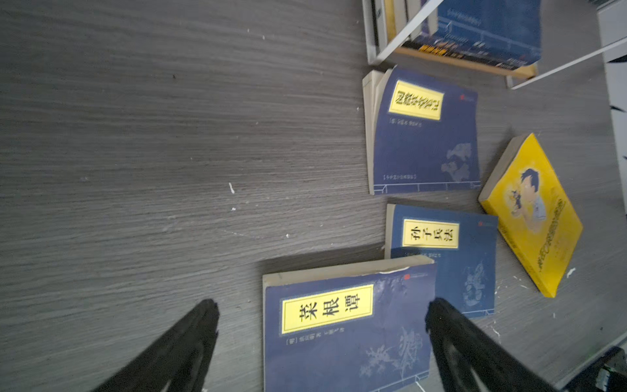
Panning which way, left or right, would be sensible if you want the yellow book near (523, 195) centred in the shot?
right
Which would a vertical shutter slit moving right-to-left across the frame expose last, the yellow book near (523, 195) or the navy book near (347, 338)?
the navy book
If an editor dragged the two together until they overlapped, respecting occlusion by depth, which of the yellow book near (523, 195) or the navy book near (347, 338) would get covered?
the yellow book
If objects in the photo were listed from top to bottom, which of the yellow book near (523, 195) or the navy book near (347, 338) would come earlier?
the yellow book
For a loop over y counting down from height-1 in top-left-origin pixel coordinates, which is reached first, the yellow book near (523, 195) or the navy book near (347, 338)?
the navy book
